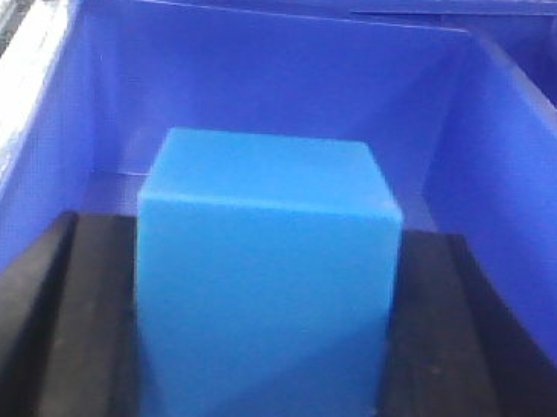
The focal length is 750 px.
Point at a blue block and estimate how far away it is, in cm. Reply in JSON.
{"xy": [270, 233], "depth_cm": 9.7}
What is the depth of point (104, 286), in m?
0.099
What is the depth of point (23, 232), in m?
0.393
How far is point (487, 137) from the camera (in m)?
0.556
